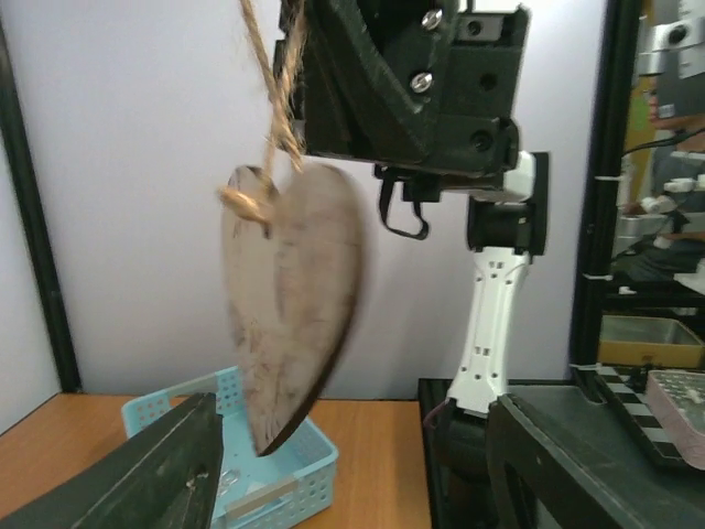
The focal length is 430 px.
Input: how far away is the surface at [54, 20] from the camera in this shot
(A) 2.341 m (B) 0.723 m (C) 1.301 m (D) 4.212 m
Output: B
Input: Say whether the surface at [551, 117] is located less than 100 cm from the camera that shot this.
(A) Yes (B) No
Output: A
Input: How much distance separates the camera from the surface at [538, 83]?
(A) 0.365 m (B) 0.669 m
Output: B
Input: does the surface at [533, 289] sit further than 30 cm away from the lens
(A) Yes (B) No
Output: A
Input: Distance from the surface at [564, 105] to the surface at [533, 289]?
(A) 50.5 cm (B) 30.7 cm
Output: B
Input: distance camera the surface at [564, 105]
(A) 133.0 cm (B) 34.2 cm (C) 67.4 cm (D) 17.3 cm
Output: C
